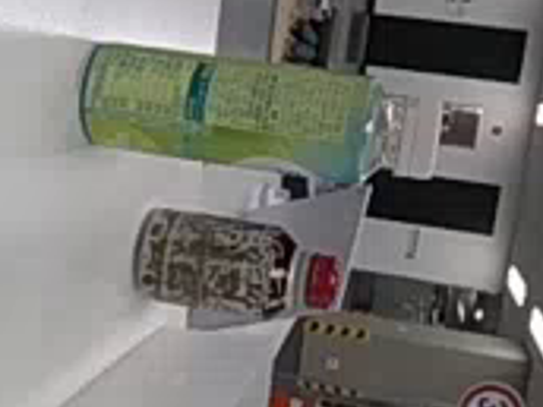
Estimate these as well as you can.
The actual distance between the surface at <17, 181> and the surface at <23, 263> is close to 42 millimeters.
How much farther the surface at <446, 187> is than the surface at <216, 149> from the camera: 10536 millimeters.
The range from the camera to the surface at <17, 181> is 312 millimeters.
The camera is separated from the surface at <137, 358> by 477 millimeters.
